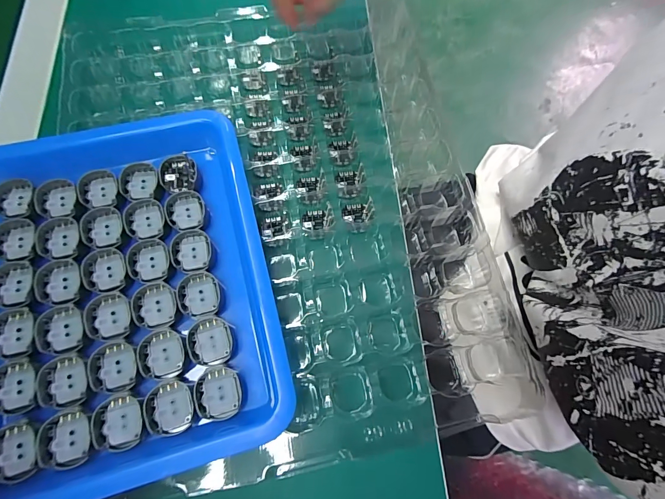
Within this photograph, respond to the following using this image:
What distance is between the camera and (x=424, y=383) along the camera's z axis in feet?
0.702

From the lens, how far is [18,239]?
0.218 metres

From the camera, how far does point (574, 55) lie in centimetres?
127.3

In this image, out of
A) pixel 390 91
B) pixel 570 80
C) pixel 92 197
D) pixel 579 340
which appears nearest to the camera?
pixel 92 197

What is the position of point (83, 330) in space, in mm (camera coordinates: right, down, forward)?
(-145, 47, 199)

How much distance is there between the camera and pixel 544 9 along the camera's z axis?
134.5cm

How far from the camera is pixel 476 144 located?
114.8 cm

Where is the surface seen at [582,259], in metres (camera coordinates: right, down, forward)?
(0.210, 0.008, 0.287)

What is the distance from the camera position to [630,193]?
233 mm

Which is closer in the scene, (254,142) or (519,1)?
(254,142)

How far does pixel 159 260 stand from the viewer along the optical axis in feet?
0.720

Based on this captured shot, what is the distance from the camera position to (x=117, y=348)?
199 mm

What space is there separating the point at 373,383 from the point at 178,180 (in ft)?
0.624

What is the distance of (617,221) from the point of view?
0.817 feet

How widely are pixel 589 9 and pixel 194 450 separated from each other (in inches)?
74.33

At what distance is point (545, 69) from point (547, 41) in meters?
0.143

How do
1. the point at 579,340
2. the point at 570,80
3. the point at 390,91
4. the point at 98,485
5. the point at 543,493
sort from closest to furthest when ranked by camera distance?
the point at 98,485, the point at 579,340, the point at 390,91, the point at 543,493, the point at 570,80

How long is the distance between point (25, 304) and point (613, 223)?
0.396 m

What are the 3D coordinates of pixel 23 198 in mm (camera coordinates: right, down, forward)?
(-206, -34, 227)

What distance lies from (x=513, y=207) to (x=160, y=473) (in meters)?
0.347

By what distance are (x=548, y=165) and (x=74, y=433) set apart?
0.386m

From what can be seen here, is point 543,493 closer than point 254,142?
No

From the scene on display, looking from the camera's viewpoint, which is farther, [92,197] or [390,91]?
[390,91]
